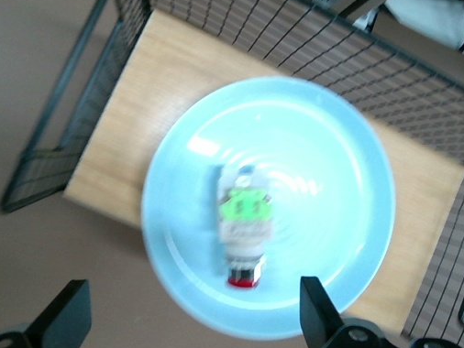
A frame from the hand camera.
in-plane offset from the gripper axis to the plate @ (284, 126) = 6.0 centimeters right, then 7.1 centimeters up
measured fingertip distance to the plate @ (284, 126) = 14.7 centimeters
